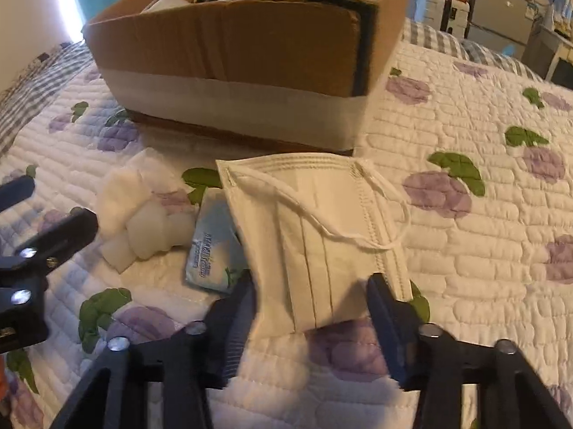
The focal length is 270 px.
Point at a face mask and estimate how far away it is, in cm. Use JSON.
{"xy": [315, 224], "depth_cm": 12.0}
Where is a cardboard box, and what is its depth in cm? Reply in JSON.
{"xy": [290, 61], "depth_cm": 10.9}
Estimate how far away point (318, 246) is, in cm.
11.9
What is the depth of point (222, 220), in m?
0.131
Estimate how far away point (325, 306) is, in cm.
11.9
